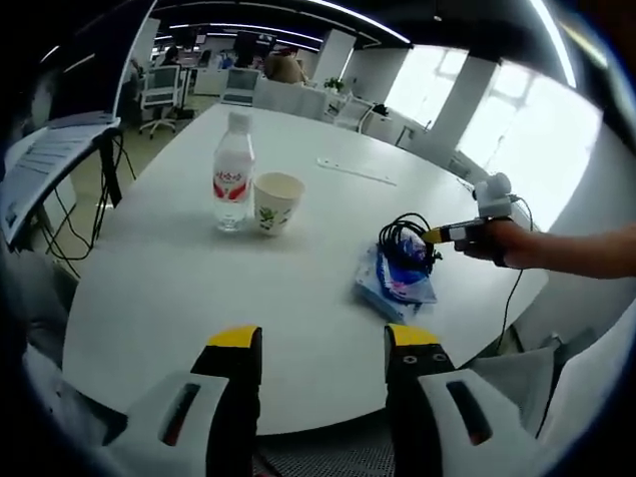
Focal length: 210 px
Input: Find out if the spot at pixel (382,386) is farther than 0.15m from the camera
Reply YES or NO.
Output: YES
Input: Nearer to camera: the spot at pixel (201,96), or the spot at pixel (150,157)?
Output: the spot at pixel (150,157)
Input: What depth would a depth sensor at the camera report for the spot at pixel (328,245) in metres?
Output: 0.36m
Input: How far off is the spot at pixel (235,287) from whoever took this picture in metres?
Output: 0.25m
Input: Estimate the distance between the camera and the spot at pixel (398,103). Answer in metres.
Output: 3.54m
